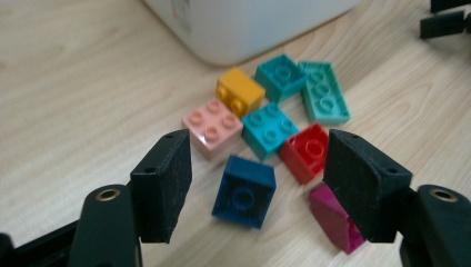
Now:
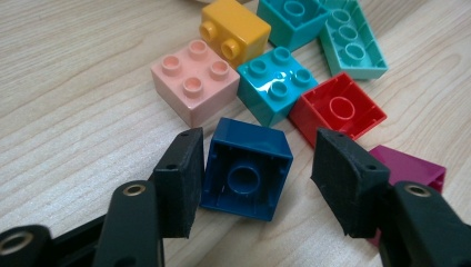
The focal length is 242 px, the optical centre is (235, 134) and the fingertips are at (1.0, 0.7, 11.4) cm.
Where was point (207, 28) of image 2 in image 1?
[220, 91]
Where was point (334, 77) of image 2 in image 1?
[310, 126]
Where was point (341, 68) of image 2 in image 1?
[316, 117]
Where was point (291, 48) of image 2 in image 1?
[280, 101]
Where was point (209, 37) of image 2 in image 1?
[221, 96]
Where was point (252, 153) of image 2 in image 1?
[249, 182]
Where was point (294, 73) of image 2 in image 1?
[281, 123]
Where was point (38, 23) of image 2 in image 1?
[96, 82]
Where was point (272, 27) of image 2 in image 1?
[266, 89]
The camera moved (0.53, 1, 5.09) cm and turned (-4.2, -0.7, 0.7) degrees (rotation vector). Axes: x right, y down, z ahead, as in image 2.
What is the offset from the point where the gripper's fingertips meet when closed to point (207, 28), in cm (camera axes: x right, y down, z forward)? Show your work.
Match in image 1: (220, 91)
Lens distortion: small
Without the rotation = (220, 91) rotated by (4.2, 0.7, -0.7) degrees = (222, 73)
Shift in y = 73 - 28 = 45 px
Pixels from centre = 73 - 134 = -61 px
Depth = (focal length · move down - pixels from centre · move ahead) / shift = (242 · 1 - (-61) · 5.09) / 45 = (242 - (-310.49)) / 45 = 552.49 / 45 = 12.3 cm
Right of the camera = (x - centre x) · depth / focal length = (207 - 235) · 12.3 / 242 = -1.4 cm
Down from the camera = (y - centre y) · depth / focal length = (28 - 134) · 12.3 / 242 = -5.4 cm
Offset = (right, down, depth) - fingertips = (-1.4, -5.4, 12.3) - (1.0, 0.7, 11.4) = (-2.4, -6.1, 0.9) cm
Is that point where the fingertips would close? no
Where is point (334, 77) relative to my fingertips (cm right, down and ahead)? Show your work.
Match in image 1: (310, 126)
Lens distortion: small
Without the rotation = (310, 126) rotated by (4.2, 0.7, -0.7) degrees = (313, 107)
Shift in y = 107 - 77 = 30 px
Pixels from centre = 107 - 134 = -27 px
Depth = (focal length · move down - pixels from centre · move ahead) / shift = (242 · 1 - (-27) · 5.09) / 30 = (242 - (-137.43)) / 30 = 379.43 / 30 = 12.6 cm
Right of the camera = (x - centre x) · depth / focal length = (334 - 235) · 12.6 / 242 = 5.2 cm
Down from the camera = (y - centre y) · depth / focal length = (77 - 134) · 12.6 / 242 = -3.0 cm
Offset = (right, down, depth) - fingertips = (5.2, -3.0, 12.6) - (1.0, 0.7, 11.4) = (4.2, -3.7, 1.2) cm
Is that point where the fingertips would close? no
